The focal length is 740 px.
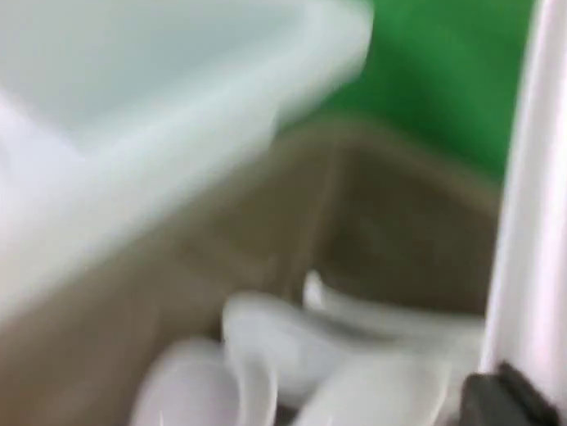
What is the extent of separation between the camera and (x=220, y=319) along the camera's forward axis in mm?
301

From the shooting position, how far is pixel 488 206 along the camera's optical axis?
29.6 centimetres

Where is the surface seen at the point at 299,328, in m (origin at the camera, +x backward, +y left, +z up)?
(-0.293, -0.006, -0.046)

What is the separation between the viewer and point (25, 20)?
36.3 cm

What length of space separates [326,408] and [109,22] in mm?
192

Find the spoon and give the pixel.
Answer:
(558, 170)

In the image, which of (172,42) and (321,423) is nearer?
(321,423)

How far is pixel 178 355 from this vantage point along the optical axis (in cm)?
27.7

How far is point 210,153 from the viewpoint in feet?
0.717

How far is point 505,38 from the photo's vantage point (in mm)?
276

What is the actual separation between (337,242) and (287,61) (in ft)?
0.368

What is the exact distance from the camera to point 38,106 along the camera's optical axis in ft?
1.293

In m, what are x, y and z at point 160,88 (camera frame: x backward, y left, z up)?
(-0.332, 0.055, 0.056)

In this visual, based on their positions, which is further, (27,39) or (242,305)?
(27,39)

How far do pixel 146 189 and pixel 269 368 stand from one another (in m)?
0.106

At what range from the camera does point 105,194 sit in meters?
0.191

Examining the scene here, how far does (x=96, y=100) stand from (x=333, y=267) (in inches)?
5.54
